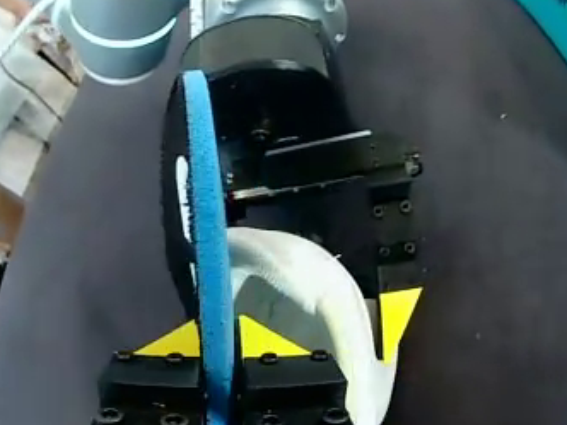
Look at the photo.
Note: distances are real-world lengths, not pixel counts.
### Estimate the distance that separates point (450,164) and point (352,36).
~17.4 cm.

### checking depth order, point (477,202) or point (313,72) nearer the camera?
Point (313,72).

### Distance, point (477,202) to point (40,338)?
~39.7 cm.

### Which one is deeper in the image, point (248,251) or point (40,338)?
Point (40,338).

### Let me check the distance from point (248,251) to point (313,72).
~7.2 cm.

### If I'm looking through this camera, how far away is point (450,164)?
~22.6 cm.

